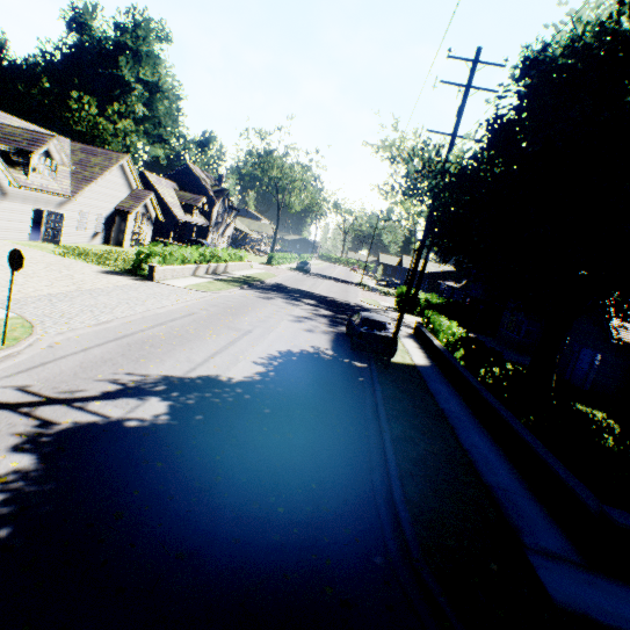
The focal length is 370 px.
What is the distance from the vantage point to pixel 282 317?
2007 centimetres

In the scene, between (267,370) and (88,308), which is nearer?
(267,370)

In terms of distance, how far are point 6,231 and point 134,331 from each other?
16.7 m

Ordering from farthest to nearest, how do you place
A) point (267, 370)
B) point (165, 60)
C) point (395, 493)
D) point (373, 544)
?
point (165, 60) > point (267, 370) > point (395, 493) > point (373, 544)

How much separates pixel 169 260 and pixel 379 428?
1829 cm

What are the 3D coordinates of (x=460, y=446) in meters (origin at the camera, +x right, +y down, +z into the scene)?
(3.66, 3.30, 9.86)

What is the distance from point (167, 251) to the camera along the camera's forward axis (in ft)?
74.7

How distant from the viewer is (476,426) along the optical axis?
1157 cm

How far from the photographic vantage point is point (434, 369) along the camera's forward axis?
17.1 metres

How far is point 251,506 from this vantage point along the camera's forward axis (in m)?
5.84

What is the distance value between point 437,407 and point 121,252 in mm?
26034

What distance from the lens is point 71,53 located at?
204 feet

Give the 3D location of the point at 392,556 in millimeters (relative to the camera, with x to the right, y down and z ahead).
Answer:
(1120, 3505, 5692)

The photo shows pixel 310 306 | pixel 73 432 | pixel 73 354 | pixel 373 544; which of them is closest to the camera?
pixel 373 544

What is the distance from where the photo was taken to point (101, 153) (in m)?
29.0

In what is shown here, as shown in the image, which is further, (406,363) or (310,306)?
(310,306)

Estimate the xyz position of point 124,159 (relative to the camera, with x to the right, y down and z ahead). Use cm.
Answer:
(-1567, -1283, 2906)

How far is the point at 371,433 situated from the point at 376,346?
6850 millimetres

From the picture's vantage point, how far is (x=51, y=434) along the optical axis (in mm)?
6091

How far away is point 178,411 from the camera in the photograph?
7907mm

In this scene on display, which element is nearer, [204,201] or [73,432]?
[73,432]

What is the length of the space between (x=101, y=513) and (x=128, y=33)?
7637 centimetres

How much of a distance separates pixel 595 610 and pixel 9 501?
811 cm
